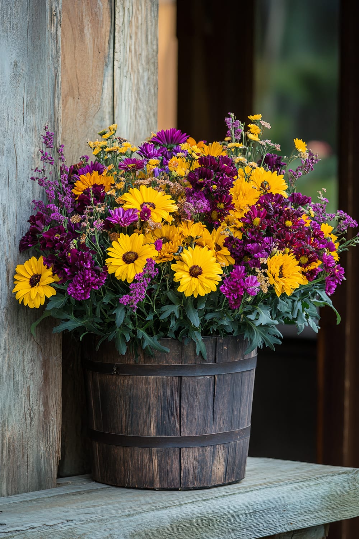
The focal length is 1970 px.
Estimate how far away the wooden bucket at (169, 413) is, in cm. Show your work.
Edge pixels: (88, 410), (252, 410)
Actual size ~ 23.3 cm
Size in the image = 252 - 88 = 164 px
Distance = focal length * actual size / size in the image = 1970 * 23.3 / 164 = 279.9 cm
